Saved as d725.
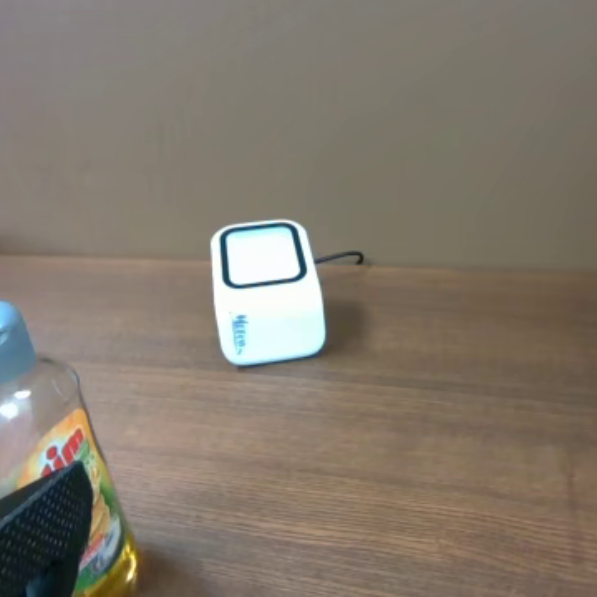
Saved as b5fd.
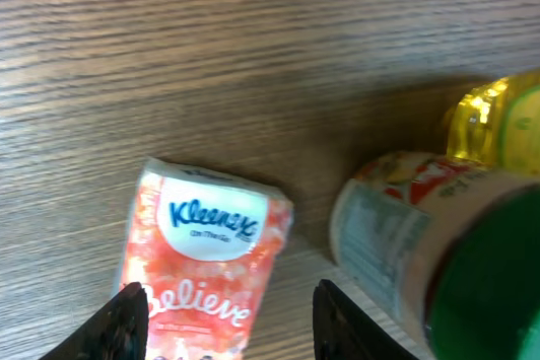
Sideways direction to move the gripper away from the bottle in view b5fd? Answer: left
